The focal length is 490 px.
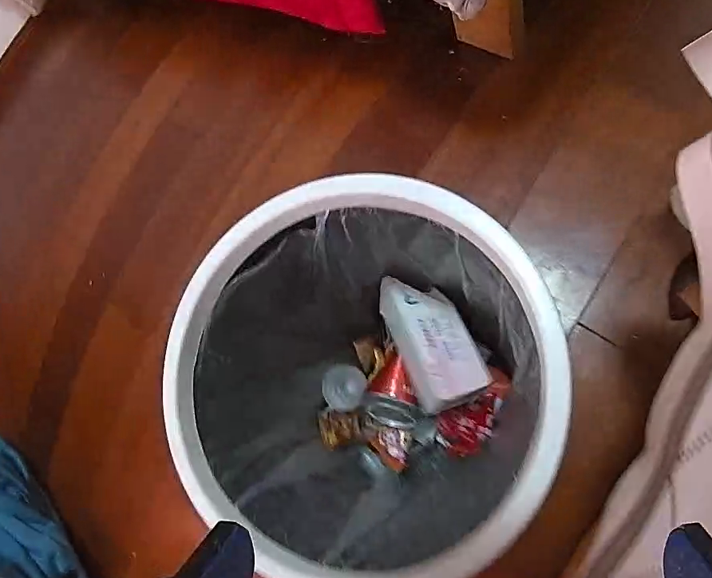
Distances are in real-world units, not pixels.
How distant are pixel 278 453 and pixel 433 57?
0.529 m

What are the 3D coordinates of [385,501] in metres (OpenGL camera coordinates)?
(0.021, -0.172, -0.377)

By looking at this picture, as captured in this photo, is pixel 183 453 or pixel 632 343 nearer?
pixel 183 453

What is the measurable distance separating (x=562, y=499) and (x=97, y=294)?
0.715 meters

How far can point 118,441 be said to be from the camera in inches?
25.17

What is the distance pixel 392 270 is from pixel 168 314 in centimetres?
40.0

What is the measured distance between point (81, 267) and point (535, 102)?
72.4 centimetres

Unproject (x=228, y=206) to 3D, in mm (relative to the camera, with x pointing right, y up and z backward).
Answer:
(-175, 116, -656)

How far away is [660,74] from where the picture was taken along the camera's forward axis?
511 mm

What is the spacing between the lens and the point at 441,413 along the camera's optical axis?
400 mm

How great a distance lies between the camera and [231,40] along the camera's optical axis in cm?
75.4

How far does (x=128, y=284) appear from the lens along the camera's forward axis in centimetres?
69.2

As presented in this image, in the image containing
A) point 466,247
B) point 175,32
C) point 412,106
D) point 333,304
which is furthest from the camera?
point 175,32

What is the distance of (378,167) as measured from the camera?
0.594 metres

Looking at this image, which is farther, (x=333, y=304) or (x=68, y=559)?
(x=68, y=559)

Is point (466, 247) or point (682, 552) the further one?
point (466, 247)

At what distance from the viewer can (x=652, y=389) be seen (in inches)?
17.09

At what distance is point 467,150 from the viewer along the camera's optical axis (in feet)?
1.845

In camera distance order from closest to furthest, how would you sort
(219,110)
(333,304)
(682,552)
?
(682,552) < (333,304) < (219,110)

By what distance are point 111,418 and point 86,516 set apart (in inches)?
6.76

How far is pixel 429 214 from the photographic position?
0.898 feet

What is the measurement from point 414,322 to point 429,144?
290 millimetres

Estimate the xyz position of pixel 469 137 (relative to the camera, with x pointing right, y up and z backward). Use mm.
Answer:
(128, 185, -566)
